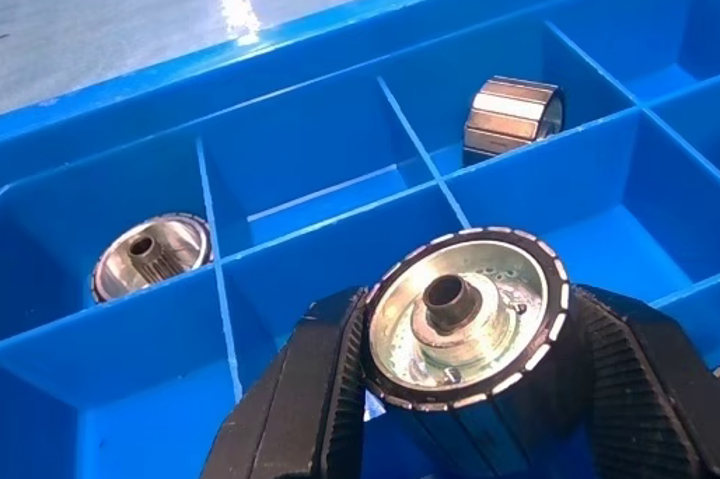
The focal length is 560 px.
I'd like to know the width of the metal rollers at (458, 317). 3.4 centimetres, roughly.
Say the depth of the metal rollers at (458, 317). Roughly 8.2 centimetres from the viewpoint.
